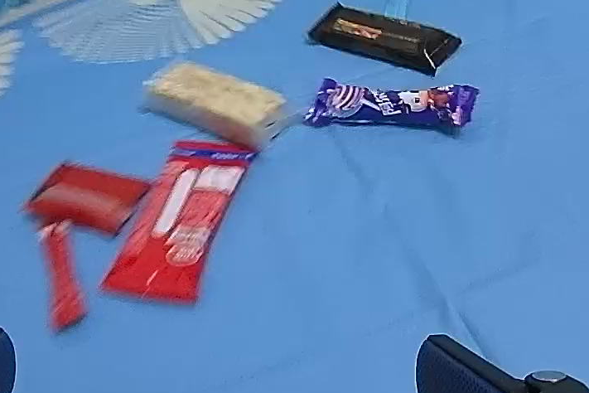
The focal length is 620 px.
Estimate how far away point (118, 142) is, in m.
0.479
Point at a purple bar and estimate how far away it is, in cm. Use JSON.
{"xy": [393, 104], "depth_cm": 41.0}
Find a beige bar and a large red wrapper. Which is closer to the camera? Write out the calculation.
Beige bar: pixel (214, 99), depth ≈ 44.9 cm
Large red wrapper: pixel (181, 220), depth ≈ 39.7 cm
Depths: 39.7 < 44.9
Answer: large red wrapper
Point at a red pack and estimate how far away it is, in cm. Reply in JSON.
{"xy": [86, 195], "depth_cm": 43.0}
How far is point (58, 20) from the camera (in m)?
0.620
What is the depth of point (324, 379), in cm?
30.4
